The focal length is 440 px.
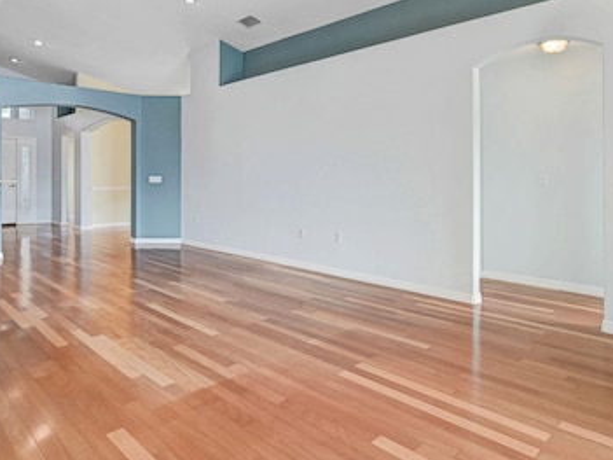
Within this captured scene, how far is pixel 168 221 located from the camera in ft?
26.9

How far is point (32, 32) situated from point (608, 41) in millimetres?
8884

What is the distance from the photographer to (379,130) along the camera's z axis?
15.7ft

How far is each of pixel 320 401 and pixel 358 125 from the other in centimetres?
339

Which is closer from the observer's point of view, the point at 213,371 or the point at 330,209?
the point at 213,371

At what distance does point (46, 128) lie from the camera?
11.4m

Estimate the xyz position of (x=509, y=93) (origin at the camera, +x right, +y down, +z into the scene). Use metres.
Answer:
(2.35, -1.59, 4.82)

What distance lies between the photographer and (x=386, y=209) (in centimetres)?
486

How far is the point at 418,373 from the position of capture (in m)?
2.77

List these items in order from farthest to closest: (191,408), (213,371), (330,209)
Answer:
(330,209) > (213,371) > (191,408)

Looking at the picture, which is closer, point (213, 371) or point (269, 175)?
point (213, 371)

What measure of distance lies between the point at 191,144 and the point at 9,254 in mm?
3332

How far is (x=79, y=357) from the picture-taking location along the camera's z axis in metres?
3.02

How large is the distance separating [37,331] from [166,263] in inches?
111

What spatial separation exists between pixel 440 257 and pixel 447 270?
14 centimetres

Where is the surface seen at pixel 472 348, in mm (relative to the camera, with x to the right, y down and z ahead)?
(1169, 807, 3159)

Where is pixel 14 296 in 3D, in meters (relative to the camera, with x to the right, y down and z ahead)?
(-2.95, 0.63, 4.61)

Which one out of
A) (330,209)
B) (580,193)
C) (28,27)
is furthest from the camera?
(28,27)

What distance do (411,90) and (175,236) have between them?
5.45m

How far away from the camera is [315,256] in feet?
18.9

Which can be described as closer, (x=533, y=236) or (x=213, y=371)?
(x=213, y=371)

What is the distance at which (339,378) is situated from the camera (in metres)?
2.71

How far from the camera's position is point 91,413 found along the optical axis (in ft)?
7.59
